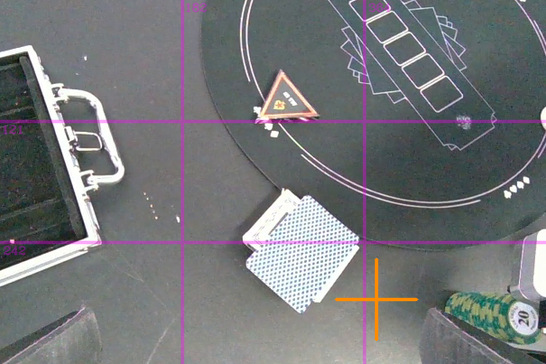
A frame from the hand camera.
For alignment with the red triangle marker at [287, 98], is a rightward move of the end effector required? yes
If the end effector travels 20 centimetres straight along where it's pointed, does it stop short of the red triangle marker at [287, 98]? yes
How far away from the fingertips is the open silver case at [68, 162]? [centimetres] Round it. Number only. 28
